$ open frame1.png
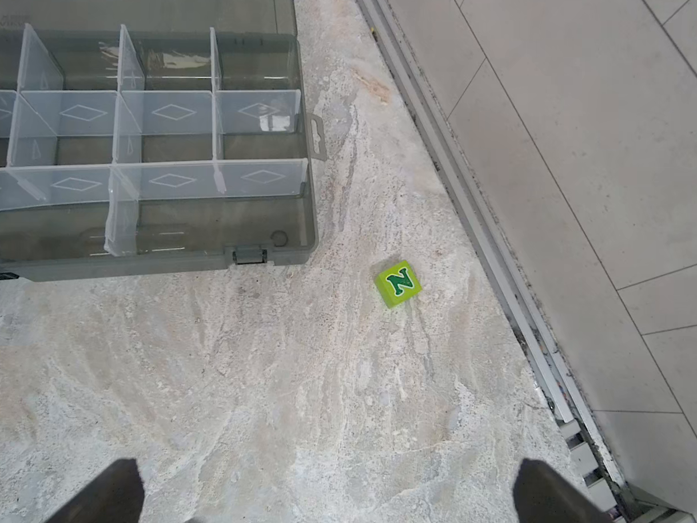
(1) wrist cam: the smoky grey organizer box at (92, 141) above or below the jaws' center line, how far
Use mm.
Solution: up 22 mm
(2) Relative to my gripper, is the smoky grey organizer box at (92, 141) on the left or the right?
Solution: left
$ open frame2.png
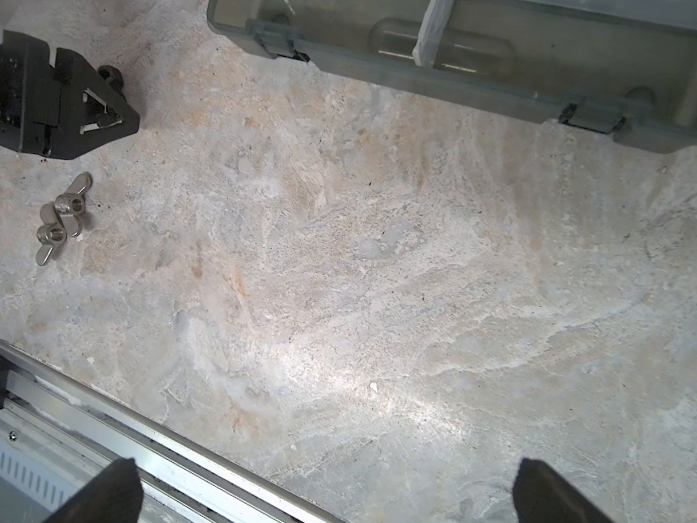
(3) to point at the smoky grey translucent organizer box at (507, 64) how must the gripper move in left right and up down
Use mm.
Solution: right 118 mm, then up 82 mm
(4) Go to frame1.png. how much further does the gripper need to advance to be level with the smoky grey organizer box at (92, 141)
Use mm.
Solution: 300 mm
